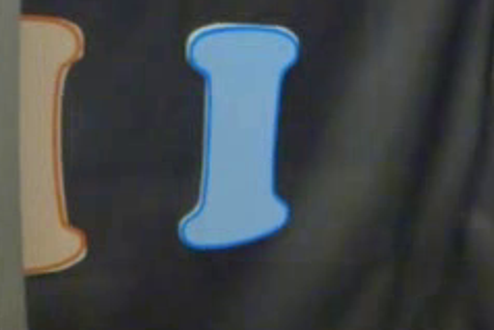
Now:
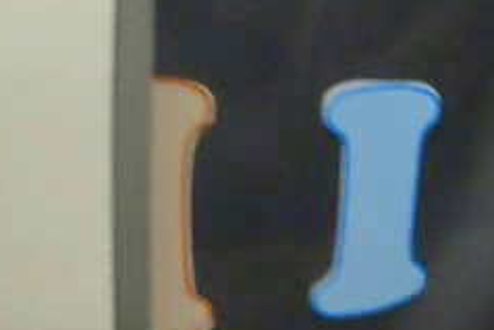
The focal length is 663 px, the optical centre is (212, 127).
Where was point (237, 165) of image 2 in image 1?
[105, 101]
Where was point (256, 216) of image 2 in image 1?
[123, 154]
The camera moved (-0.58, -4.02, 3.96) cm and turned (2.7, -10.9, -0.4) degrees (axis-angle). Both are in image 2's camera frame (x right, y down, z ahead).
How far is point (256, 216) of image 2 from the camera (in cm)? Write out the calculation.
Same point in image 1: (123, 154)
Lens distortion: too large to triangulate
Depth ≈ 72.1 cm
